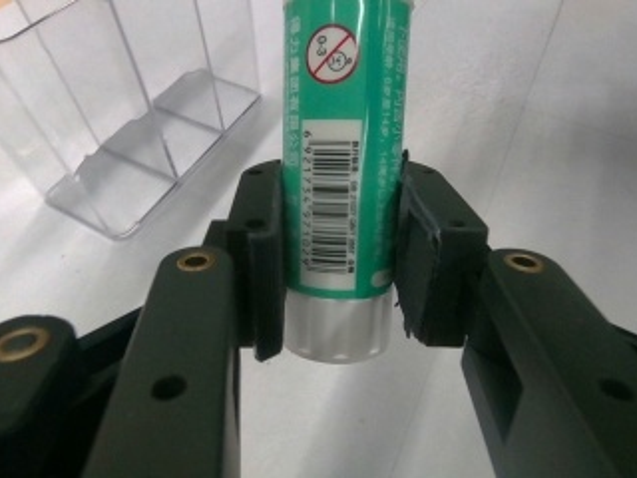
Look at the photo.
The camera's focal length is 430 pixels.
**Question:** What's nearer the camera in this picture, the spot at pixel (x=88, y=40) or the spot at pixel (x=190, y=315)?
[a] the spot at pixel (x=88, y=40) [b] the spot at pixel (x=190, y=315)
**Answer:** [b] the spot at pixel (x=190, y=315)

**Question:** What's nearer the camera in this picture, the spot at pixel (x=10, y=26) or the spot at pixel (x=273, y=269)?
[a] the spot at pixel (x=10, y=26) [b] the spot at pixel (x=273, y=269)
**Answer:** [b] the spot at pixel (x=273, y=269)

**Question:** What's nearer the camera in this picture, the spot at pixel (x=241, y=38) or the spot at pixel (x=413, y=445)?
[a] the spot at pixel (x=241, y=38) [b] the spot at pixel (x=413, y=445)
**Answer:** [b] the spot at pixel (x=413, y=445)

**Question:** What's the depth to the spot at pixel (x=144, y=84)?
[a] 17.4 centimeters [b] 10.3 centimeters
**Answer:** [a] 17.4 centimeters

